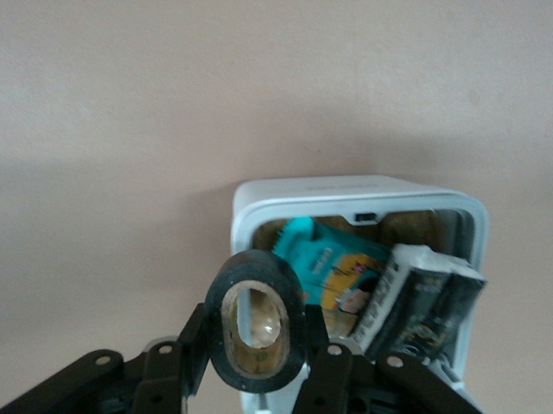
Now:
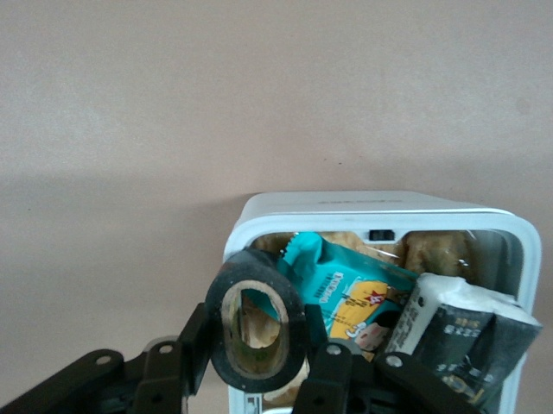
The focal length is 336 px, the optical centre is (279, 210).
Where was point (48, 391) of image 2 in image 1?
on the gripper
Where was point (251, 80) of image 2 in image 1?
[236, 75]
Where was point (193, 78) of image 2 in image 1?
[181, 74]
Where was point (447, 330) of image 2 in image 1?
[417, 288]
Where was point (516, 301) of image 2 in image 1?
[468, 263]
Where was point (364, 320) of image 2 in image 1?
[349, 287]
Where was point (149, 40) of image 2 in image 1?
[136, 37]
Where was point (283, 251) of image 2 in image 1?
[281, 233]
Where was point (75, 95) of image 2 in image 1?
[65, 90]
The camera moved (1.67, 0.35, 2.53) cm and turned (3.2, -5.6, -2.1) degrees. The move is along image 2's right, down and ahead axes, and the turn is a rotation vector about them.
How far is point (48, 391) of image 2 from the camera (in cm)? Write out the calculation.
Same point in image 1: it moves with the camera, so can't triangulate
Estimated depth ≈ 9.3 cm
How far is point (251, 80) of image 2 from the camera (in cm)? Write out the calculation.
Same point in image 1: (236, 75)
Lens distortion: small
With the camera's turn undone = (236, 75) rotated by (-3.2, 5.6, 2.1) degrees = (274, 96)
Parallax in x = 274 - 251 = 23 px
Pixels from centre = 274 - 279 = -5 px
Depth = (focal length × move right - pixels from centre × move ahead) / parallax = (336 × 1.67 - (-5) × 2.53) / 23 = (561.12 - (-12.65)) / 23 = 573.77 / 23 = 24.9 cm
